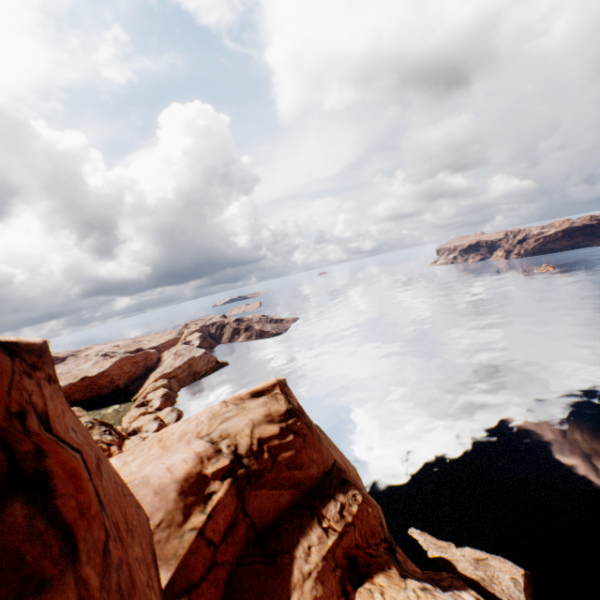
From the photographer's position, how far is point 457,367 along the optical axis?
194 ft

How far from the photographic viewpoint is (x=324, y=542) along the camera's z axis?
14094 mm

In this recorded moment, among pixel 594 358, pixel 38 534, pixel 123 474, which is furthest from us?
pixel 594 358

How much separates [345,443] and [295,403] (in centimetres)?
2753

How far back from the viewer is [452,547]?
26.9 m

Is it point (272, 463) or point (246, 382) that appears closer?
point (272, 463)

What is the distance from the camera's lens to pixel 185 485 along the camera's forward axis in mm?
13789

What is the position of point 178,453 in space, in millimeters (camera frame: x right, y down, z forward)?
(-6545, 8263, 16172)

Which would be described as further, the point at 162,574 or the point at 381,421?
the point at 381,421

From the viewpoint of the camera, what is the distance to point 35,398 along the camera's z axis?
4988mm

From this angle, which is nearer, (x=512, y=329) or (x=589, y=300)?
(x=512, y=329)

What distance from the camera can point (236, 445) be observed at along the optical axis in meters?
16.6

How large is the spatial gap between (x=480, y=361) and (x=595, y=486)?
1233 inches

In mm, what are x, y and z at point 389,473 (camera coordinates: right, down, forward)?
(11042, 21448, 37000)

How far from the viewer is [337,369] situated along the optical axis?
7181 centimetres

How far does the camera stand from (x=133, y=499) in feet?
25.0

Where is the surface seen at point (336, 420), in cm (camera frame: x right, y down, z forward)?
(614, 2050, 5106)

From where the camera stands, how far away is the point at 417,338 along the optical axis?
7938 centimetres

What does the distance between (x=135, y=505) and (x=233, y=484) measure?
8.07 metres

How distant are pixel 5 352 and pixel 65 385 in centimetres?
9066

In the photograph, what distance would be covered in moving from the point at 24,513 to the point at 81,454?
6.58ft

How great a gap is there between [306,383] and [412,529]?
40400 millimetres

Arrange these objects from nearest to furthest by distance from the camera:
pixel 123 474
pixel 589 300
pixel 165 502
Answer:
pixel 165 502
pixel 123 474
pixel 589 300
